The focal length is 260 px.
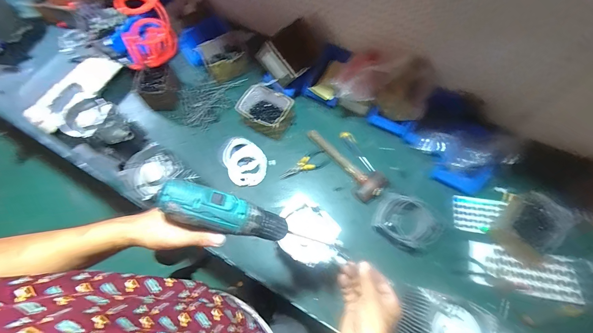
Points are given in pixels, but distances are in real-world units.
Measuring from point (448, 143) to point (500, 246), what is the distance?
0.314 m

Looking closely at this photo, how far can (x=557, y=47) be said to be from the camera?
0.577m

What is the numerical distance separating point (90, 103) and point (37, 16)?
1.979 ft

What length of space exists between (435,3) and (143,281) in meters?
0.795

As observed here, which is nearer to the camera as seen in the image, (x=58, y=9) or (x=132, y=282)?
(x=132, y=282)

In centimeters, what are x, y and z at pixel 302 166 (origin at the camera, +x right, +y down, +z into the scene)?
(2.0, 0.1, 80.7)

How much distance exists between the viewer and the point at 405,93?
2.315ft

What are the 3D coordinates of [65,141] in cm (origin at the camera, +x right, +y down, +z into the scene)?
(-77.7, -8.5, 86.9)

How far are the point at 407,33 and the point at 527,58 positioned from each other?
0.287m

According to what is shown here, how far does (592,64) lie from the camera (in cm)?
56.5

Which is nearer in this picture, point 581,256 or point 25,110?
point 581,256

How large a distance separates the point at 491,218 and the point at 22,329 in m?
0.922

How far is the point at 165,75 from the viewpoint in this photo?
886mm

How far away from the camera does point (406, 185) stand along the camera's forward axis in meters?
0.766

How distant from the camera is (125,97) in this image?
2.836ft

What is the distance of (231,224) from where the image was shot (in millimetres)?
355

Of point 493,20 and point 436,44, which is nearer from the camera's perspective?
point 493,20

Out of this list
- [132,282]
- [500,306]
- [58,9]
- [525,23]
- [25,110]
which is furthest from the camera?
[58,9]

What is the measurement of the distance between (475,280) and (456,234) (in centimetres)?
12.1

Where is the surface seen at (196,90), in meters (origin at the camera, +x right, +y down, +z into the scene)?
(-0.363, -0.275, 0.935)

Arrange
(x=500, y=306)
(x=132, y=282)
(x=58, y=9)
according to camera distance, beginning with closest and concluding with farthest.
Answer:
1. (x=132, y=282)
2. (x=500, y=306)
3. (x=58, y=9)

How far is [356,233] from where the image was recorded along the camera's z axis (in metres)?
0.757

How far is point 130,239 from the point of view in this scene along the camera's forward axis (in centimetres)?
35.4
